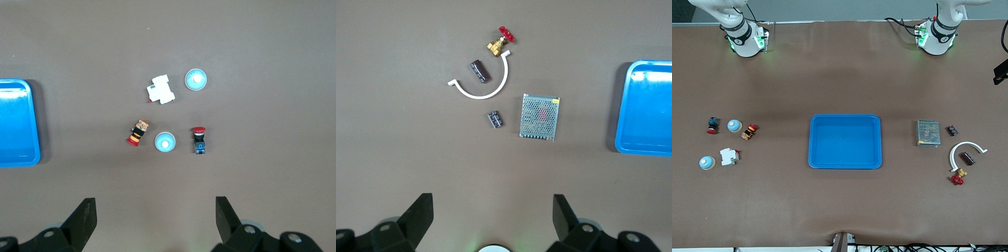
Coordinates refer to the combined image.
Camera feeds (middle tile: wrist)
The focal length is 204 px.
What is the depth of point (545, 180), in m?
0.653
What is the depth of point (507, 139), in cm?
63.4
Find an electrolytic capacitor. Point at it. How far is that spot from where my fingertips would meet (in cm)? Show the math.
Where the fingertips would meet: pixel (492, 205), depth ~ 16.4 cm
Electrolytic capacitor: pixel (479, 71), depth ~ 57.4 cm
Ahead = object depth - fingertip depth = 57.4 - 16.4 = 41.0 cm
Right of the fingertips ~ -6.5 cm
Down from the fingertips ~ -22.2 cm
Straight-line distance = sqrt(ahead**2 + right**2 + down**2) = sqrt(41.0**2 + (-6.5)**2 + (-22.2)**2) = 47.1 cm
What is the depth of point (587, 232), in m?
0.101
